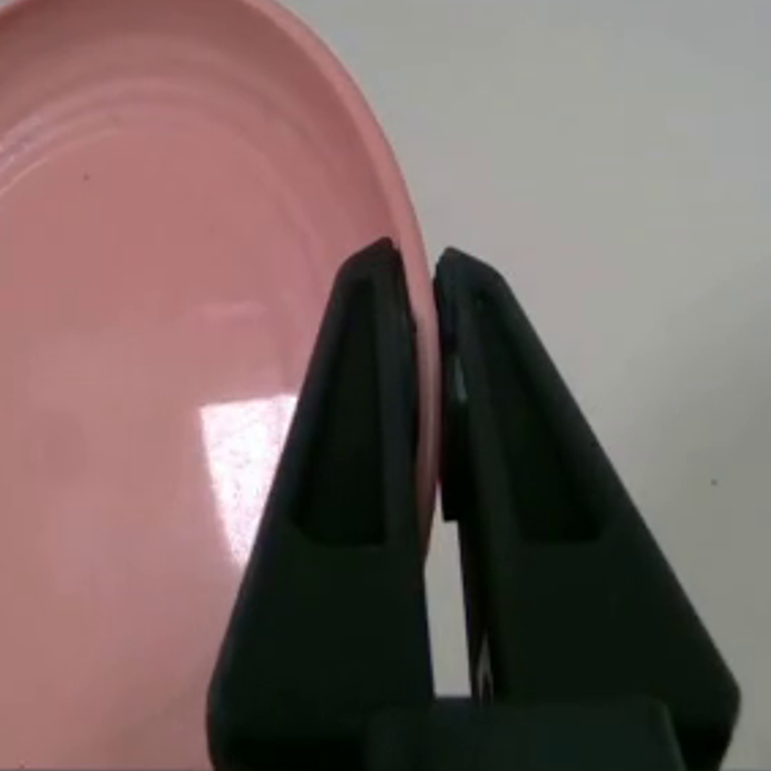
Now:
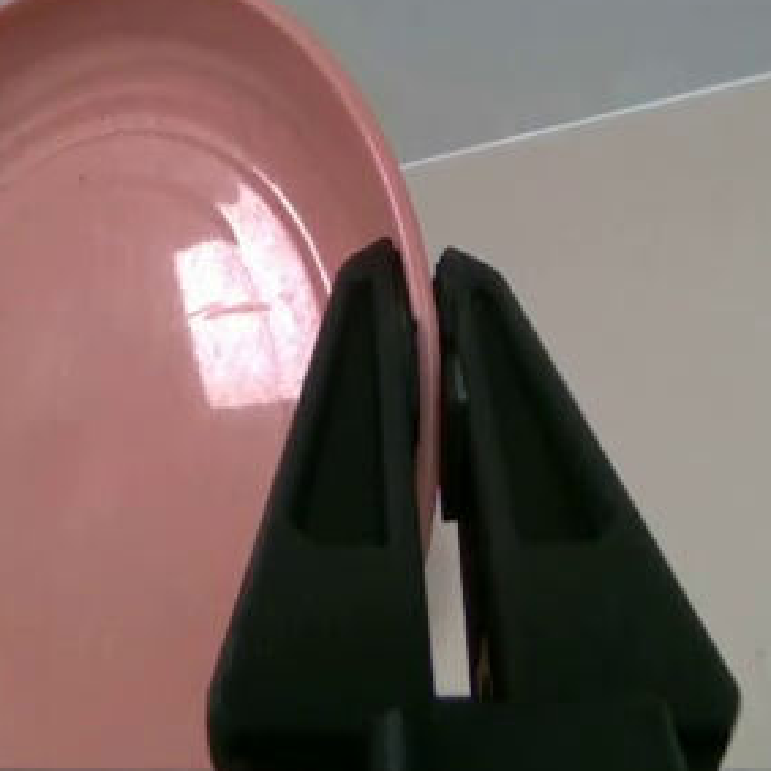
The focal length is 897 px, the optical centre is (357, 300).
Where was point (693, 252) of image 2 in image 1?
[605, 0]
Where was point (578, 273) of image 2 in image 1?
[475, 49]
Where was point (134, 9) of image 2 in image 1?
moved
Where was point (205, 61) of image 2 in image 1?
moved
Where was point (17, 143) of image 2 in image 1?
moved
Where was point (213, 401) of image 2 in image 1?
moved
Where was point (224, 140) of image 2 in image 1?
moved
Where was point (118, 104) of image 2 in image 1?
moved
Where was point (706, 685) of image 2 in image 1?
on the gripper
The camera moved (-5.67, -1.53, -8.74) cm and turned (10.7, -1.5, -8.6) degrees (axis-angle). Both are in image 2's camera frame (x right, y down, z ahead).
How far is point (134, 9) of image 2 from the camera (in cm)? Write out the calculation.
Match in image 1: it moved, so can't triangulate
Depth ≈ 16.0 cm
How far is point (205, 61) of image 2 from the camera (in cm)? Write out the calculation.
Match in image 1: it moved, so can't triangulate
Depth ≈ 15.7 cm
